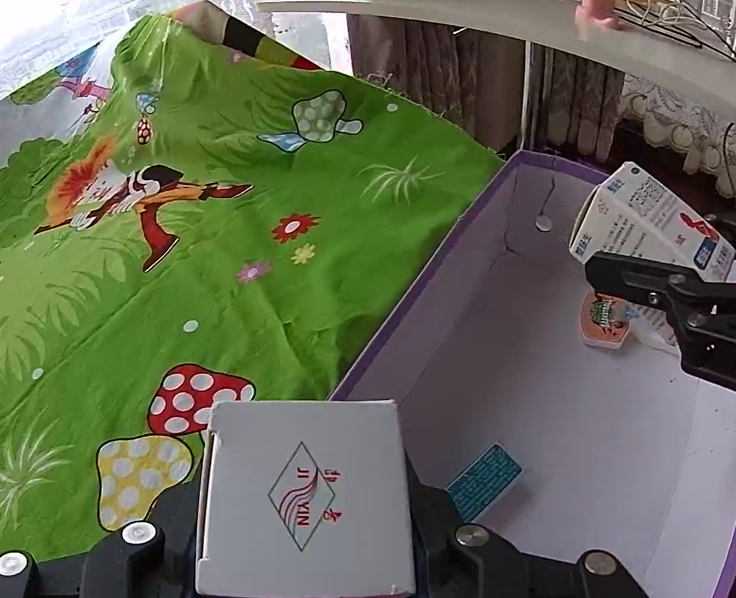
From the lens, the spot at column 222, row 258 is about 12 inches away.
The distance from the camera to the spot at column 271, row 177 is 14 inches.
Of the two, the spot at column 214, row 472 and the spot at column 189, row 273, the one nearest the camera is the spot at column 214, row 472.
